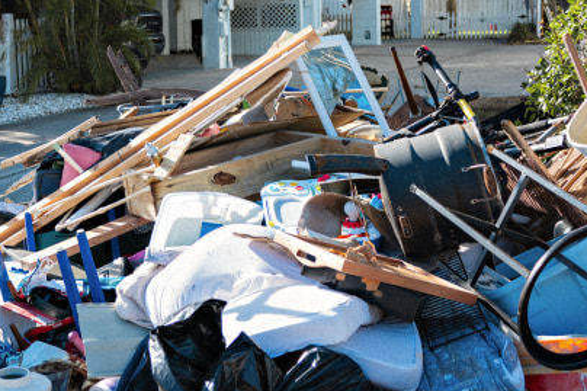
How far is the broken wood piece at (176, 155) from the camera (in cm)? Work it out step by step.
Endpoints: (188, 132), (157, 178)
Actual size ≈ 30.0 cm
Size in the image = sqrt((188 - 157)^2 + (178 - 132)^2) = 55 px
Focal length ≈ 870 px
Distance = focal length * actual size / size in the image = 870 * 30.0 / 55 = 474.5 cm
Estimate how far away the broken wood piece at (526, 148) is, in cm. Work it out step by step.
Endpoints: (502, 119), (547, 179)
Actual size ≈ 35.3 cm
Size in the image = sqrt((547 - 502)^2 + (179 - 119)^2) = 75 px
Distance = focal length * actual size / size in the image = 870 * 35.3 / 75 = 409.5 cm
